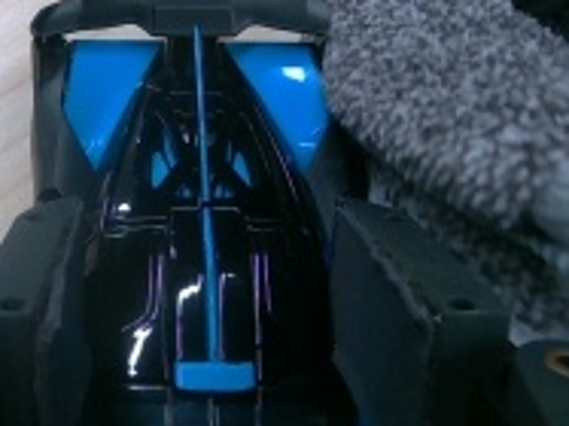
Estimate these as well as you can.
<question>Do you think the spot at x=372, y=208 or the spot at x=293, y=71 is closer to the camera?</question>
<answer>spot at x=372, y=208</answer>
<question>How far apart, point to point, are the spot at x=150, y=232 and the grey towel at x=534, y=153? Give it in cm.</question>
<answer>6</answer>
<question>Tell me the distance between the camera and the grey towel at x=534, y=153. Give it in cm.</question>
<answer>11</answer>
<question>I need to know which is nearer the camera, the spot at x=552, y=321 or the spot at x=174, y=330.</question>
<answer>spot at x=174, y=330</answer>
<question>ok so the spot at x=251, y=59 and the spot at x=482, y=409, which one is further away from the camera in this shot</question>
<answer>spot at x=251, y=59</answer>
